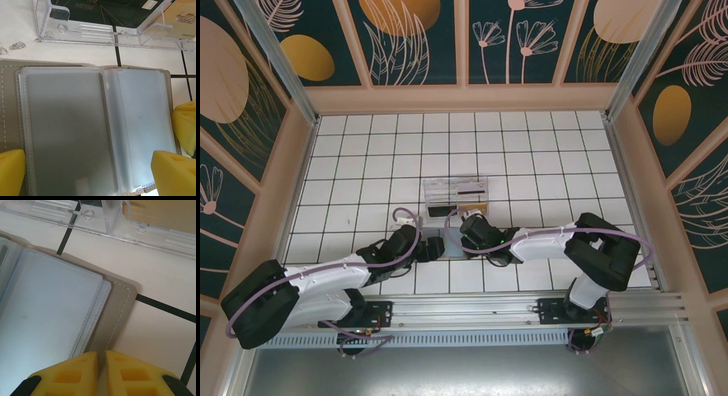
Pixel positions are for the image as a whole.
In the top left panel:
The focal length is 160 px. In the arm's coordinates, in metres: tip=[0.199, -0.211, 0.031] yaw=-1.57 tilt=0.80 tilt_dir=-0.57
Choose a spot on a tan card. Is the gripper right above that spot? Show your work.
Tan card: at (189, 16)
Where the gripper would land: (78, 154)
Error right in the picture ≈ 0.107 m
Error up in the picture ≈ 0.124 m
Picture right, in the arm's axes = (cos(yaw), sin(yaw)) = (cos(-1.57), sin(-1.57)) = (0.001, -1.000)
Picture up, in the arm's axes = (-sin(yaw), cos(yaw)) = (1.000, 0.001)
Move = error right × picture right + error up × picture up = 0.107 × (0.001, -1.000) + 0.124 × (1.000, 0.001) = (0.124, -0.107) m
New position = tip + move = (0.199, -0.211) + (0.124, -0.107) = (0.323, -0.318) m
Distance to move = √(0.124² + (-0.107)²) = 0.164 m
Lined up (within 0.02 m)? 0.164 ≥ 0.02, so no
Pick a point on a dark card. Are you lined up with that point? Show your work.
Dark card: at (95, 8)
Where the gripper would land: (78, 154)
Error right in the picture ≈ 0.008 m
Error up in the picture ≈ 0.105 m
Picture right, in the arm's axes = (cos(yaw), sin(yaw)) = (cos(-1.57), sin(-1.57)) = (0.001, -1.000)
Picture up, in the arm's axes = (-sin(yaw), cos(yaw)) = (1.000, 0.001)
Move = error right × picture right + error up × picture up = 0.008 × (0.001, -1.000) + 0.105 × (1.000, 0.001) = (0.105, -0.008) m
New position = tip + move = (0.199, -0.211) + (0.105, -0.008) = (0.304, -0.219) m
Distance to move = √(0.105² + (-0.008)²) = 0.105 m
Lined up (within 0.02 m)? 0.105 ≥ 0.02, so no
